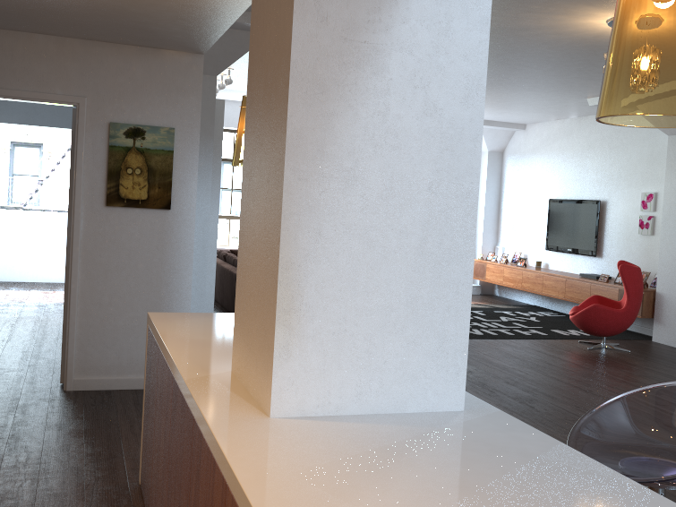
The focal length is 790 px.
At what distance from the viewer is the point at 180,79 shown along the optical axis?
5893 mm

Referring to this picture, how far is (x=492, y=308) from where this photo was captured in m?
12.0

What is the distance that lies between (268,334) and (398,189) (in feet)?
1.84

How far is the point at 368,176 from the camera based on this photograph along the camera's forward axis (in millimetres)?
2254

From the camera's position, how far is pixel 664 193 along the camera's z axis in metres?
9.55

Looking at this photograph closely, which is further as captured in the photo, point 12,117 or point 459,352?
point 12,117

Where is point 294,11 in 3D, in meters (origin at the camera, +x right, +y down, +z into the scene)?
(-0.12, -0.66, 2.15)

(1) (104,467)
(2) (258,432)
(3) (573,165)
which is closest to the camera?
(2) (258,432)

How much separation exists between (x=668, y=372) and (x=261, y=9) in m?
6.56

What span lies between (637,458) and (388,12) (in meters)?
1.46

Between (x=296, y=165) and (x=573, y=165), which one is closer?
(x=296, y=165)

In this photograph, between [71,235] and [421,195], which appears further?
[71,235]

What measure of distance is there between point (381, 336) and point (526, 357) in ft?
20.1

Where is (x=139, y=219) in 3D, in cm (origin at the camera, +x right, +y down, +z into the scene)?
(-145, -25, 588)

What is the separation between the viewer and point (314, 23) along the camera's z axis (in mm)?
2170

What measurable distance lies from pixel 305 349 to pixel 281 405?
17cm

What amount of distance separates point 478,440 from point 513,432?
0.49ft

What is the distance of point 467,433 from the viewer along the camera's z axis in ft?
7.08

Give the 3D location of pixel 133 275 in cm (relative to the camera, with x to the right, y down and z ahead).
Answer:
(-149, 16, 591)

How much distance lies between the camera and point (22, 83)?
5581mm

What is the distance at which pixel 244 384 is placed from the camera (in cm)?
256

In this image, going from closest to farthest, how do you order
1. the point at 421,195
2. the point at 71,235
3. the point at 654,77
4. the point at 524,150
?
1. the point at 654,77
2. the point at 421,195
3. the point at 71,235
4. the point at 524,150

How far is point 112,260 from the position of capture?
19.2ft
